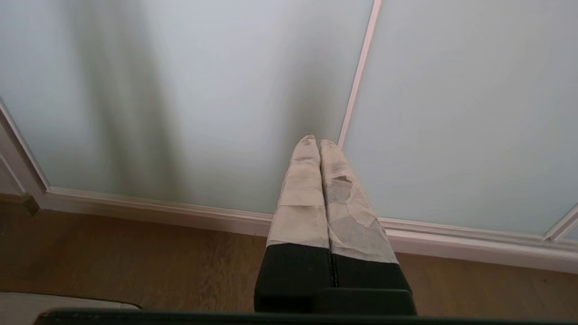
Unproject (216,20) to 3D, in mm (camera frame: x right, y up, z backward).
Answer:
(-134, 260, -523)

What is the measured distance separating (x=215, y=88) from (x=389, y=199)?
53.7 centimetres

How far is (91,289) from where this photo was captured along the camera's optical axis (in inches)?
28.31

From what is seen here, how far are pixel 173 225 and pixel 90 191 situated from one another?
27.6 centimetres

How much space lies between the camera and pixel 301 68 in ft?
1.873

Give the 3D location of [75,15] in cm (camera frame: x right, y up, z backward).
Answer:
(-40.5, 27.7, -53.8)

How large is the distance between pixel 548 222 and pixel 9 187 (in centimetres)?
157.8

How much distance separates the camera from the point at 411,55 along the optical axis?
53.7 cm

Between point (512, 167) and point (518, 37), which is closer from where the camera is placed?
point (518, 37)

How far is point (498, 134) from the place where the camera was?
63.3cm

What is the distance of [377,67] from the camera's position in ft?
1.831

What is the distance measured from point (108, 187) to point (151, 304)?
15.04 inches

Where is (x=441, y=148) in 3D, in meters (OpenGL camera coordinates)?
(0.349, 0.034, -0.670)

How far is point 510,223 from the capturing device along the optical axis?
2.714ft

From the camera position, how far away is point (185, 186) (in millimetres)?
836

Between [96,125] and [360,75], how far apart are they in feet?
2.086

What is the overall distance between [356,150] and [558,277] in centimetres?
81.2

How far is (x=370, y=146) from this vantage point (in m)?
0.684

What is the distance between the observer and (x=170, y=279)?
76.7cm

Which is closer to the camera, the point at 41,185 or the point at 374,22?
the point at 374,22

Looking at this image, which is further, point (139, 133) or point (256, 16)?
point (139, 133)
